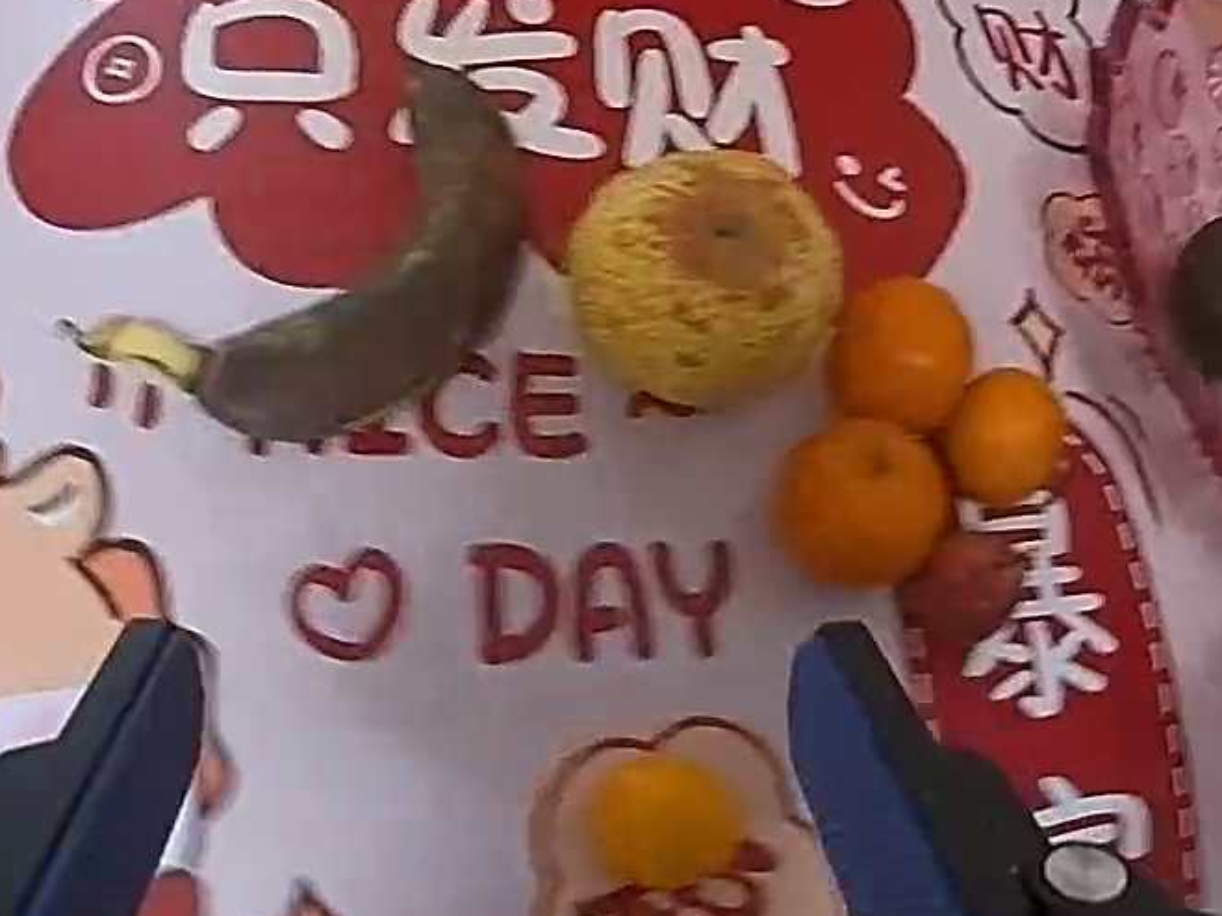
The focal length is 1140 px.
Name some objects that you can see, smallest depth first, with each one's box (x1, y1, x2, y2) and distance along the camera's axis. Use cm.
yellow pear: [566, 150, 842, 410], 27.4 cm
orange fruit: [771, 419, 951, 588], 27.5 cm
red apple: [896, 527, 1024, 662], 27.7 cm
dark brown banana: [69, 63, 527, 443], 28.8 cm
orange fruit: [940, 367, 1066, 510], 29.1 cm
orange fruit: [825, 276, 972, 434], 29.4 cm

